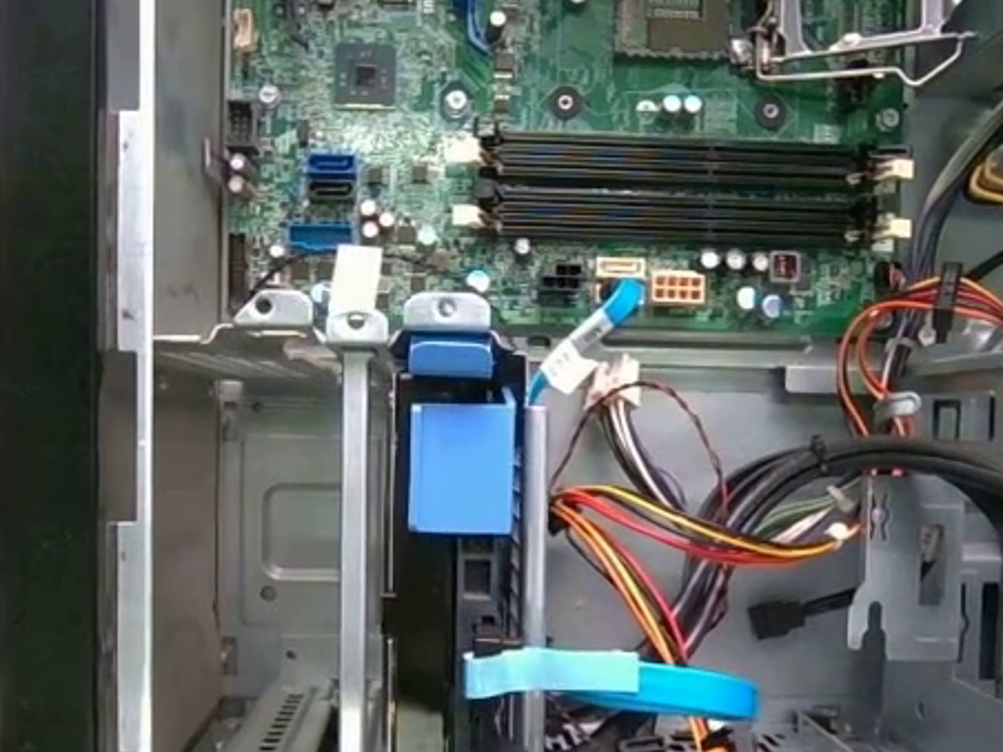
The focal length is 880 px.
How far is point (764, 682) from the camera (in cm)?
34.0
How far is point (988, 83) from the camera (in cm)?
31.5
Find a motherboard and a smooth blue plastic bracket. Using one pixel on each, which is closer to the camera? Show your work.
Motherboard: at (513, 105), depth ≈ 31.2 cm
Smooth blue plastic bracket: at (598, 677), depth ≈ 17.0 cm
Comparison: 17.0 < 31.2
Answer: smooth blue plastic bracket
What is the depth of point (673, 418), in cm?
32.9
